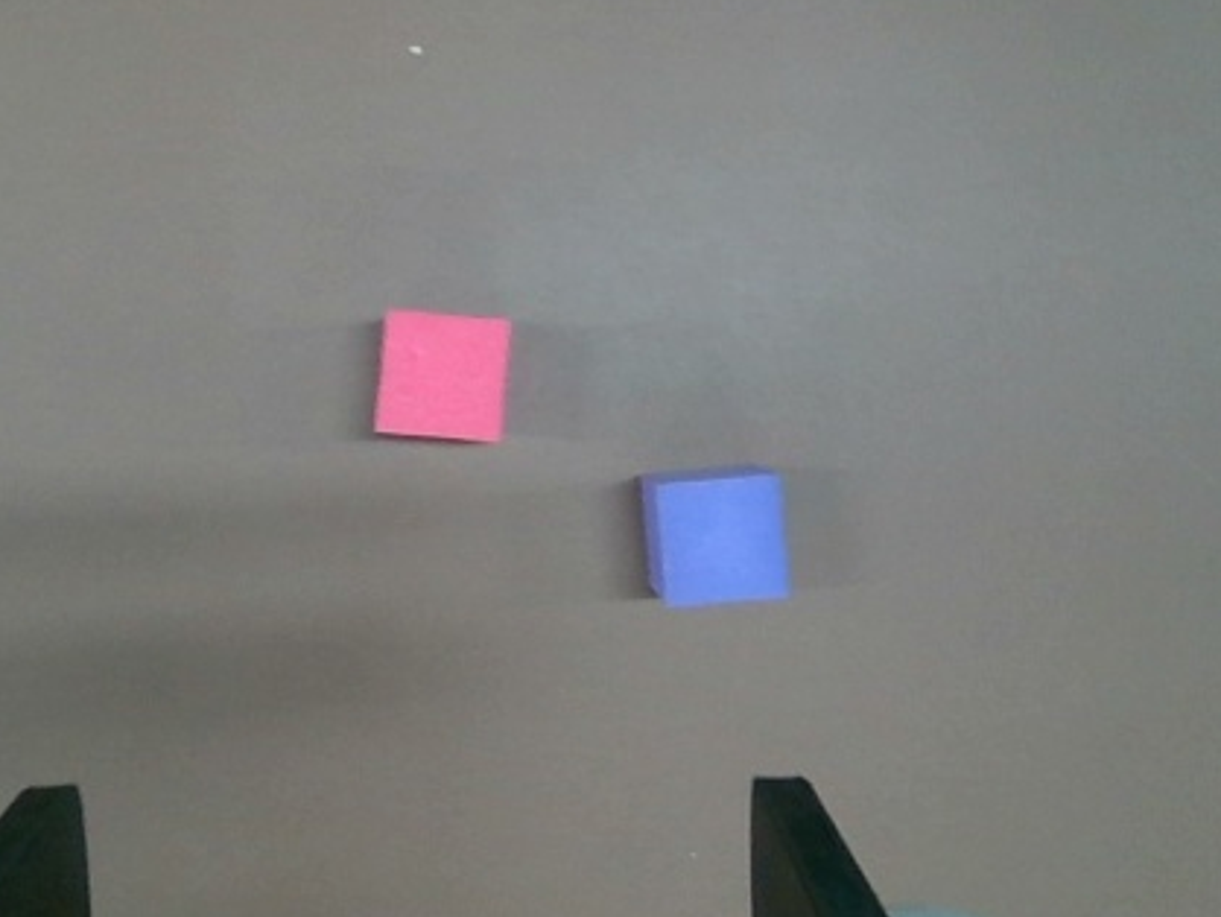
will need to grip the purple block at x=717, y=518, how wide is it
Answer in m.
0.065
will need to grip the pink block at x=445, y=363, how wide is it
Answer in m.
0.058
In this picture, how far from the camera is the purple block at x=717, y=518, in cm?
54.0
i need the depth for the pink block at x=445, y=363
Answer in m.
0.539
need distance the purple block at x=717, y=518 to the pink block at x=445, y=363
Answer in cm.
14.9
